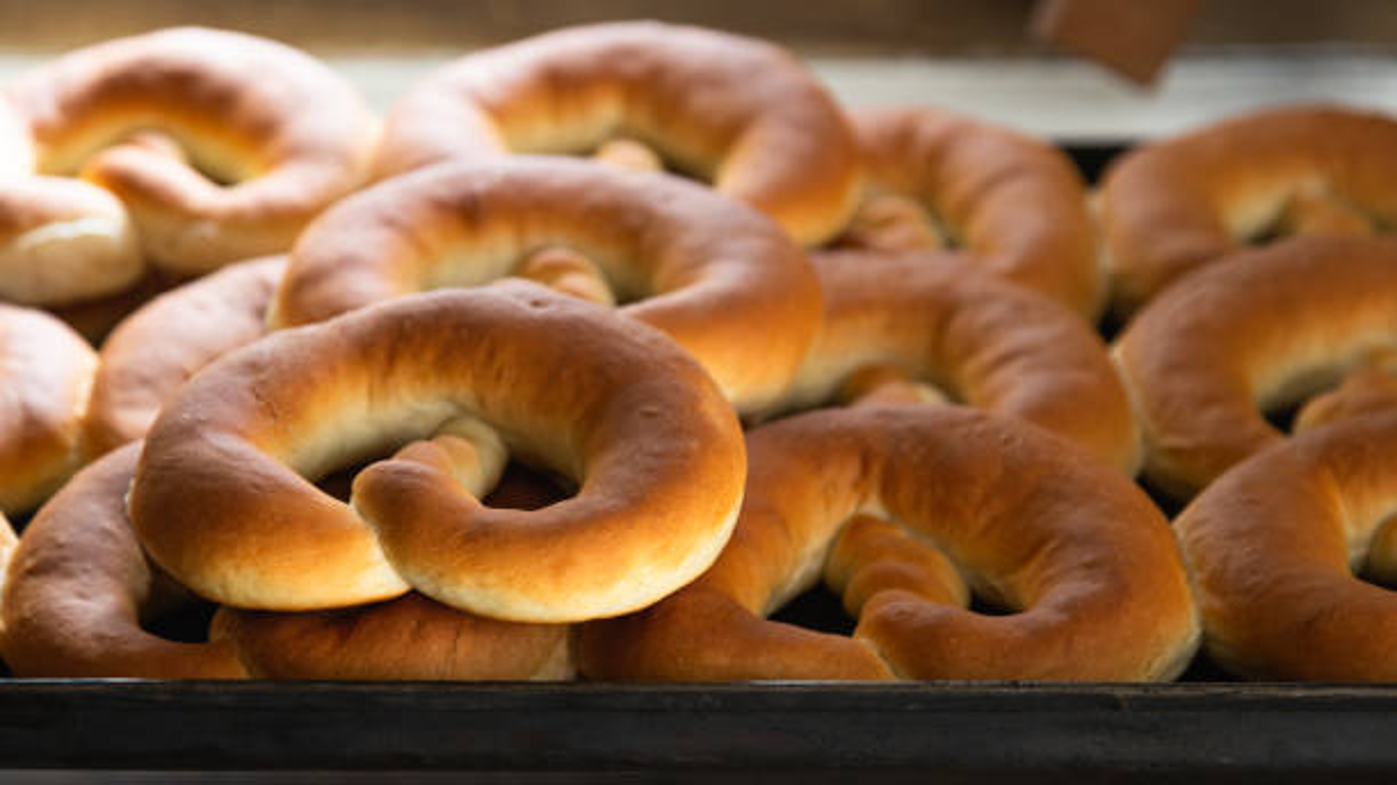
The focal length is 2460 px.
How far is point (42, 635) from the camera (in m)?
0.542
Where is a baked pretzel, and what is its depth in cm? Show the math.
Pixel: (418, 510)
Opposite edges: (135, 482), (738, 446)
Size in the image = sqrt((738 - 135)**2 + (482 - 446)**2) = 604 px
Actual size ~ 13.1 cm
Distance from the camera = focal length * actual size / size in the image = 2460 * 13.1 / 604 = 53.4 cm
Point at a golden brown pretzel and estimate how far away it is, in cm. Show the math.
Pixel: (921, 560)
Opposite edges: (583, 628), (1176, 546)
Size in the image = sqrt((1176 - 583)**2 + (628 - 546)**2) = 599 px
Actual size ~ 13.9 cm
Distance from the camera = focal length * actual size / size in the image = 2460 * 13.9 / 599 = 57.1 cm
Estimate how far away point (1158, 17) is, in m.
0.768
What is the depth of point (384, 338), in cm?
56.1
